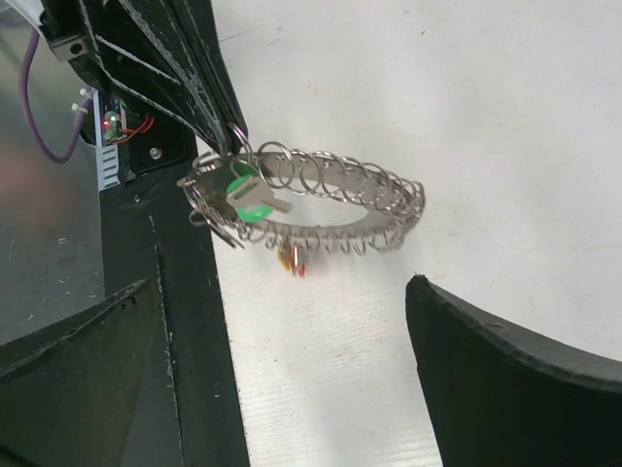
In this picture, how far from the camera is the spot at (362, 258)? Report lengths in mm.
397

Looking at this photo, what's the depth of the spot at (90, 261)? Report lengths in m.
0.45

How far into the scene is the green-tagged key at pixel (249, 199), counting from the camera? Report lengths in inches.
8

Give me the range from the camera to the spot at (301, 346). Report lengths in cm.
38

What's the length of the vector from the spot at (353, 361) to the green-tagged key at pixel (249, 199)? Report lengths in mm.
216

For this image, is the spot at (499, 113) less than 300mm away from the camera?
nope

